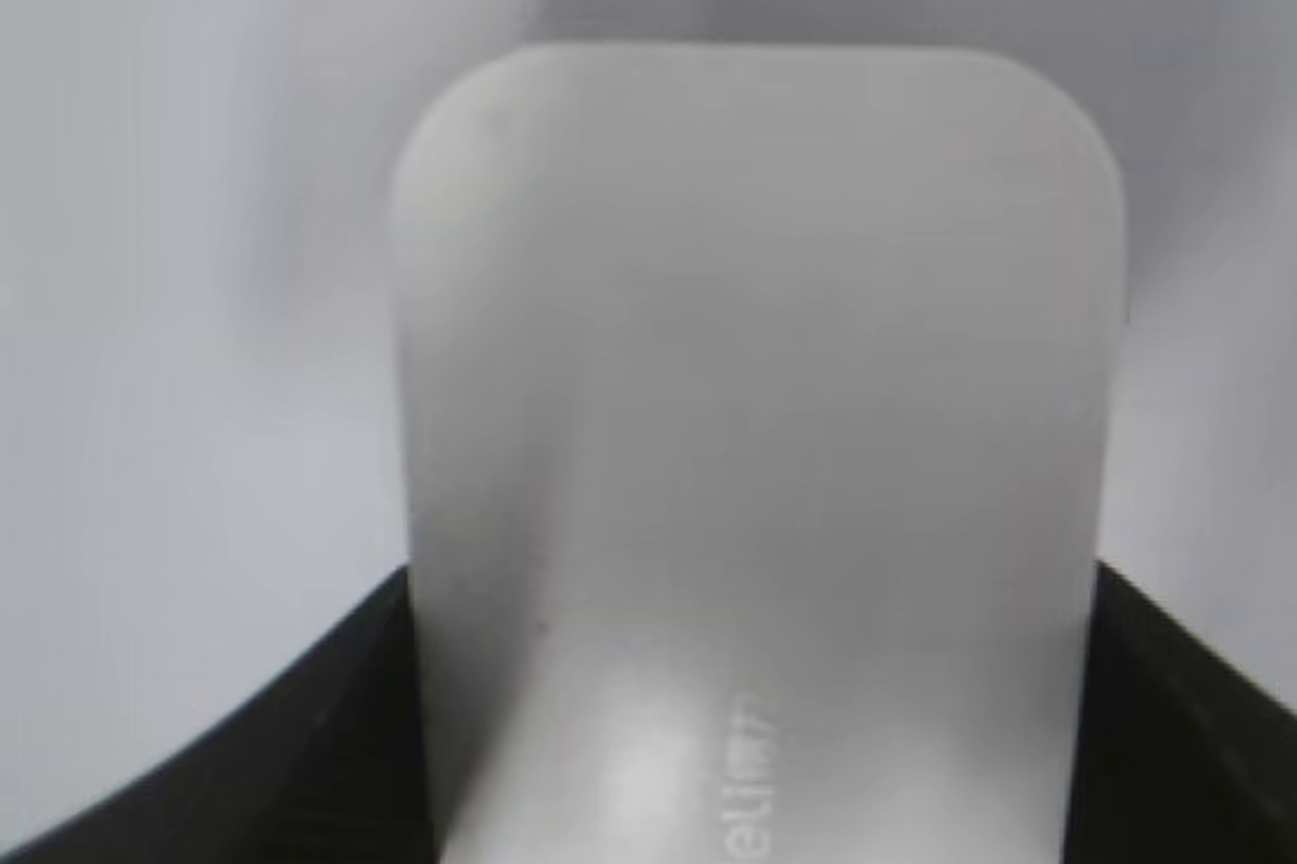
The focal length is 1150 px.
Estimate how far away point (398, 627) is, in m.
0.10
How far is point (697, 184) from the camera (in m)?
0.09
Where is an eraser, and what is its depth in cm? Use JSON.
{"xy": [756, 488], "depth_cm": 9.7}
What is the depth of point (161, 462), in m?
0.18
